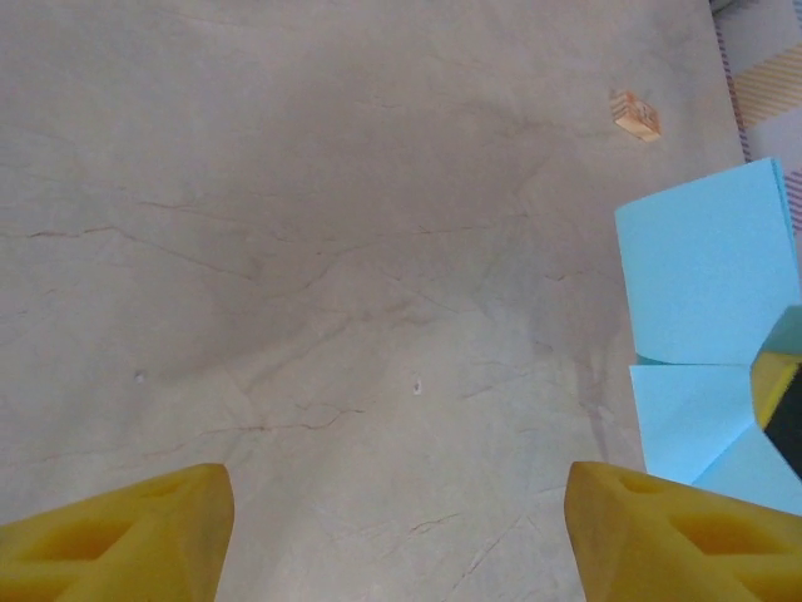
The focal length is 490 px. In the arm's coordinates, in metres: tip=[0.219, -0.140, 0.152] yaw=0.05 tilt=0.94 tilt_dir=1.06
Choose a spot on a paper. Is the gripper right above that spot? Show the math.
Paper: pixel (708, 251)
Going straight down, the gripper lands at: (197, 471)
Error right in the picture ≈ 0.224 m
Error up in the picture ≈ 0.110 m
Picture right, in the arm's axes = (cos(yaw), sin(yaw)) = (cos(0.05), sin(0.05)) = (0.999, 0.050)
Picture up, in the arm's axes = (-sin(yaw), cos(yaw)) = (-0.050, 0.999)
Move = error right * picture right + error up * picture up = 0.224 * (0.999, 0.050) + 0.110 * (-0.050, 0.999) = (0.218, 0.121) m
New position = tip + move = (0.219, -0.140) + (0.218, 0.121) = (0.437, -0.019) m
Length of the move = sqrt(0.218^2 + 0.121^2) = 0.249 m
Lined up (within 0.02 m)? 0.249 >= 0.02, so no
